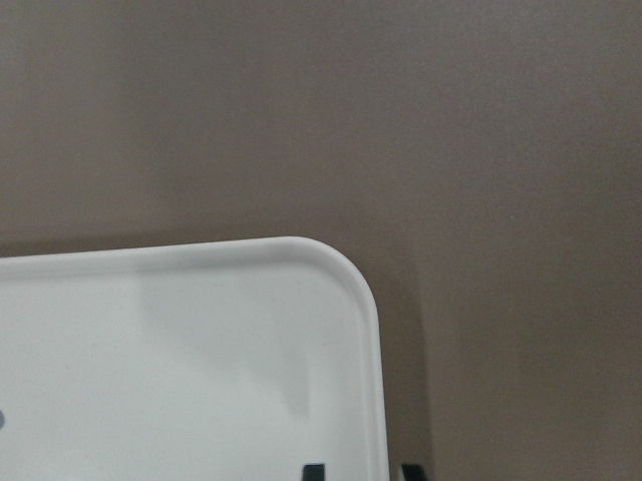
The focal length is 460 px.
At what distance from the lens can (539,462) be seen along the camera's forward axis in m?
0.179

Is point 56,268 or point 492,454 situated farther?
point 56,268

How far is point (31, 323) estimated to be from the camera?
20.3 cm

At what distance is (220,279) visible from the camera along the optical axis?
0.634 ft

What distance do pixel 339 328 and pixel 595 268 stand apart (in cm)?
9.9

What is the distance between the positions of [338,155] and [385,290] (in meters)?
0.058

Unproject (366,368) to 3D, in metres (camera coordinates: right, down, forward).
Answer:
(0.018, 0.051, 0.184)

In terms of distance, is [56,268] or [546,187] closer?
[546,187]

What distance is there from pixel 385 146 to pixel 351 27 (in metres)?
0.051

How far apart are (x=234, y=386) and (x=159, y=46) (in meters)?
0.151

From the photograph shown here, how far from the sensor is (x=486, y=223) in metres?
0.180

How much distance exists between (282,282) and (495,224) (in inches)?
3.42

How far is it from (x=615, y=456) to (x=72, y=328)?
0.734 feet

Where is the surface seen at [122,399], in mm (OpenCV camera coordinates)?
(-84, 68, 195)

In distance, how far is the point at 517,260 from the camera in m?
0.178

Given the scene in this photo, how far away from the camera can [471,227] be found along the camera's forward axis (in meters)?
0.181

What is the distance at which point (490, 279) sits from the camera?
7.10 inches

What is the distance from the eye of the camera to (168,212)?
0.208 meters

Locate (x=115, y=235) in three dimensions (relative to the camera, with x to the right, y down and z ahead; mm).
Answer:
(-95, -1, 214)

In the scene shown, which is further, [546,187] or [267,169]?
[267,169]

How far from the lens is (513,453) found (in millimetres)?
181
